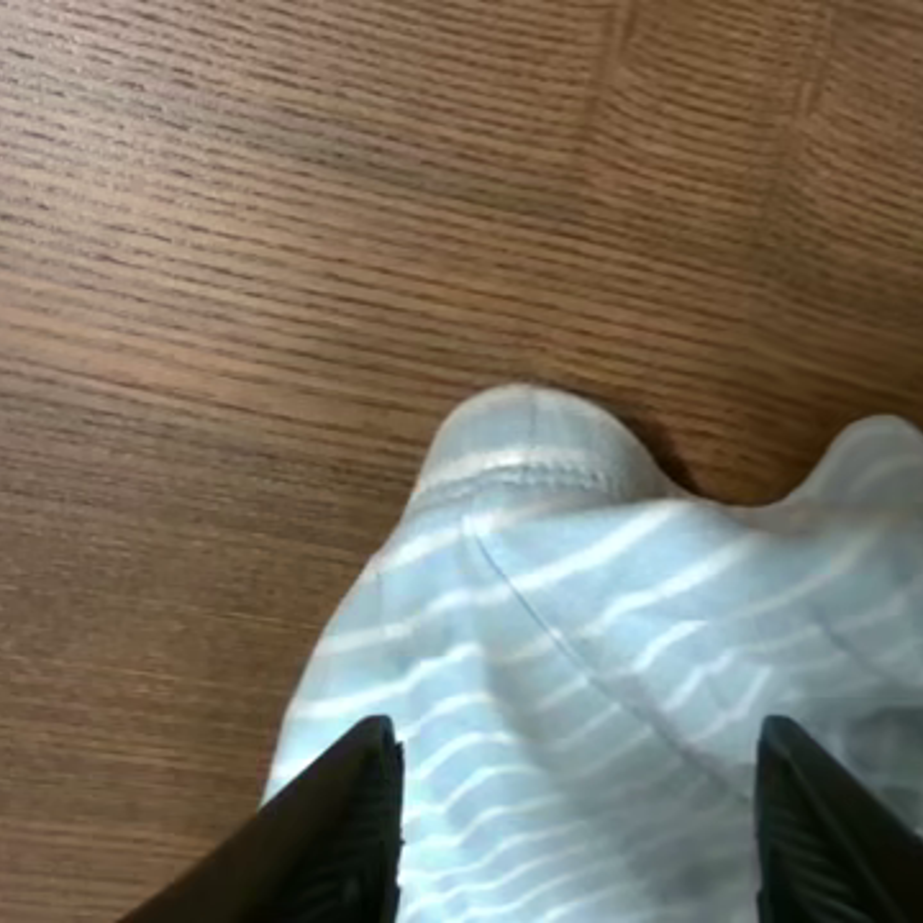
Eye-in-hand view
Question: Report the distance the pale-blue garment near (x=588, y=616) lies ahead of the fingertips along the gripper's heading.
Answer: Close to 5.7cm.

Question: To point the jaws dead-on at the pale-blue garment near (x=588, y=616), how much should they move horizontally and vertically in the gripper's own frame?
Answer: It's 0.1cm right and 2.2cm down.

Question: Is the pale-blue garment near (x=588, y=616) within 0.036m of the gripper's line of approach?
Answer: yes

